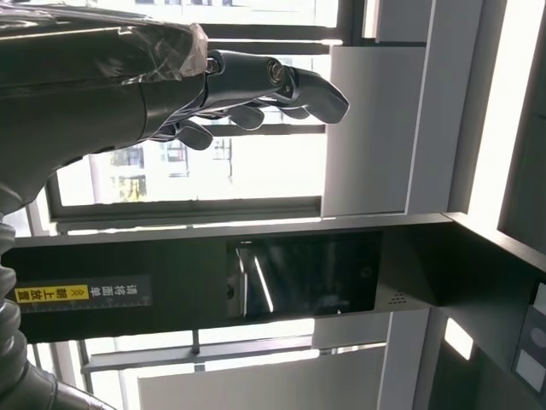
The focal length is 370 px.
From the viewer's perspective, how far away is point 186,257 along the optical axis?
505 mm

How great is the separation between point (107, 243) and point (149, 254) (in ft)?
0.194

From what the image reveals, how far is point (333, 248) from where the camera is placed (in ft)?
1.776

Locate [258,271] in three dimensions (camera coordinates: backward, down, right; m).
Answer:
(-0.531, 0.095, -0.022)

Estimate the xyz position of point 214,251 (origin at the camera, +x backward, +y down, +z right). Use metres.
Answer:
(-0.508, 0.065, -0.082)

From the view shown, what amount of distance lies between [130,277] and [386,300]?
387 mm

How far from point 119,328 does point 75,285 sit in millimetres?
91

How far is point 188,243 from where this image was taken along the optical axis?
499 mm

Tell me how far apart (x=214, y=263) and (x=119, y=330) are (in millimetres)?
177

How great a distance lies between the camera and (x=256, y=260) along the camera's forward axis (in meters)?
0.525

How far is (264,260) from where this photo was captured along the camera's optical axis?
0.527 m

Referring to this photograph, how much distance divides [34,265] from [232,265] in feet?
0.888

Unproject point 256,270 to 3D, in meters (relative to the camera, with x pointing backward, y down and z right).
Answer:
(-0.530, 0.094, -0.025)

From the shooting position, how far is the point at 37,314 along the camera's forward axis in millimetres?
494

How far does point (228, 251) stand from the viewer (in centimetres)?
51.2

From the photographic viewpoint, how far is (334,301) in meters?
0.574

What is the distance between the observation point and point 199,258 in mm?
508
